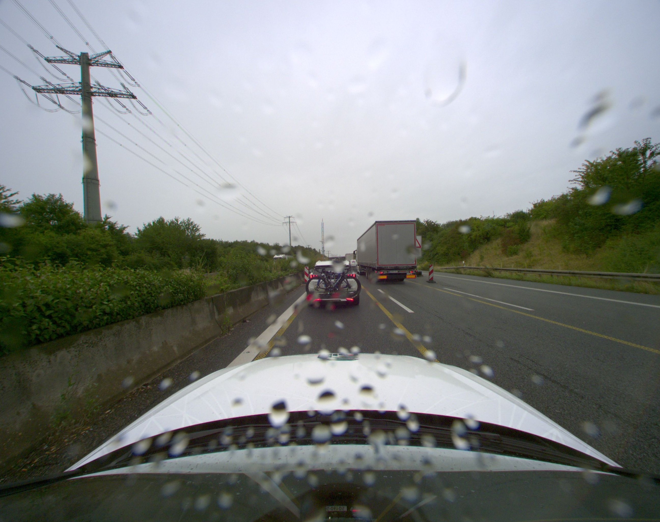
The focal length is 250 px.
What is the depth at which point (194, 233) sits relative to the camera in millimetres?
41278

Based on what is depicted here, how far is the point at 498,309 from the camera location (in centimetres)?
742

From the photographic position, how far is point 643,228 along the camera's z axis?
15894 mm

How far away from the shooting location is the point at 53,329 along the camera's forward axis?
2.36 m

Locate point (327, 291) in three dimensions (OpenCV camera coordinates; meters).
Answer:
(-0.20, 0.94, 7.29)

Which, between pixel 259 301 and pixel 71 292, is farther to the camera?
pixel 259 301

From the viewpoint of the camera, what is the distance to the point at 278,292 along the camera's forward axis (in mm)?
10798

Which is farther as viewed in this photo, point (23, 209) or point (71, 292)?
point (23, 209)

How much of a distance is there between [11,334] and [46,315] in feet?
1.11

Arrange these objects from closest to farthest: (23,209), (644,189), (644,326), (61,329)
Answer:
(61,329), (644,326), (644,189), (23,209)

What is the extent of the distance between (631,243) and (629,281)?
13.4ft

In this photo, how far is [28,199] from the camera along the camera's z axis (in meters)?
28.6

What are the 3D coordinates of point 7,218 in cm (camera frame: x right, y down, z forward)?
(-2364, -294, 1786)

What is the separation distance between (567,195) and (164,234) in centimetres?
4905

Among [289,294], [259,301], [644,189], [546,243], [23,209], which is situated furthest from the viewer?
[23,209]

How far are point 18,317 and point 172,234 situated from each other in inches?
1890

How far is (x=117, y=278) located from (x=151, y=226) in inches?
1832

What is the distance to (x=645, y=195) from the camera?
1691 cm

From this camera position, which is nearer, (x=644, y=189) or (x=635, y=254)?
(x=635, y=254)

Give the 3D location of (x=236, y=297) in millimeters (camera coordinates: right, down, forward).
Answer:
(-2586, 997, 6532)

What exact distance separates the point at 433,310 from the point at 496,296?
14.2ft

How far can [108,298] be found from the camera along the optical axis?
2.88 m

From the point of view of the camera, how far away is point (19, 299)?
221 cm
